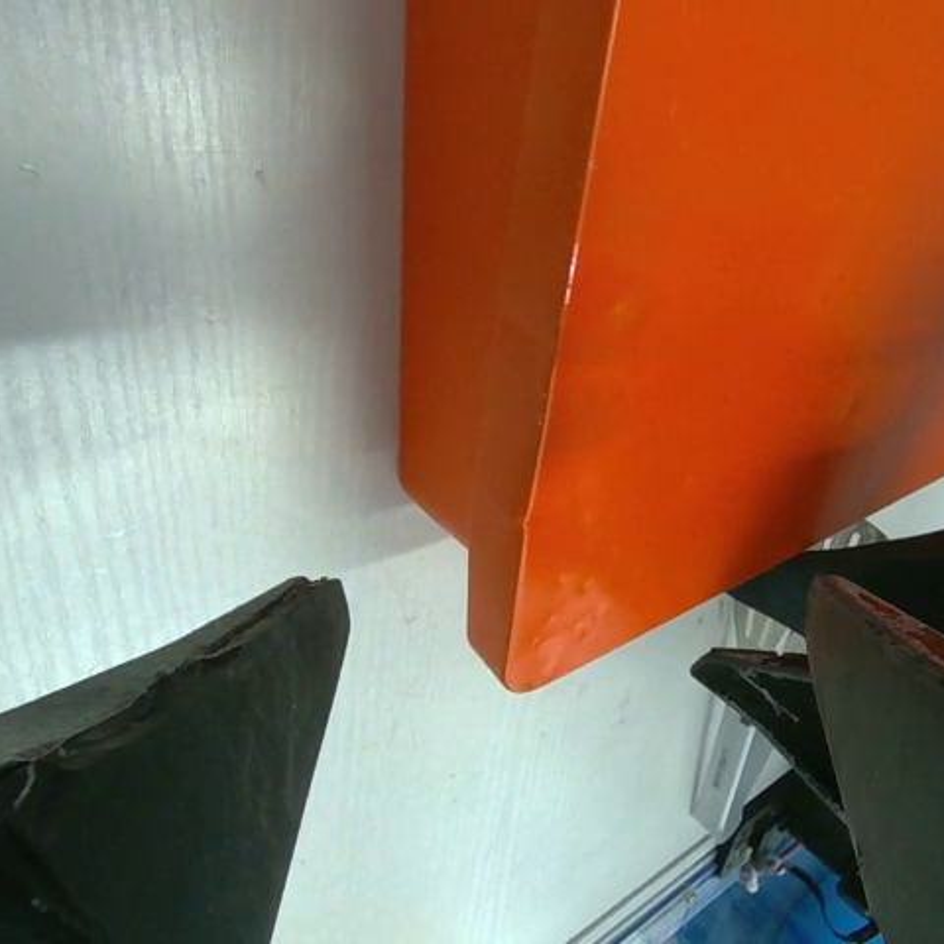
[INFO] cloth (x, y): no cloth in view
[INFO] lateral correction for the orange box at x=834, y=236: right
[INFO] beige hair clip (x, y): not in the image
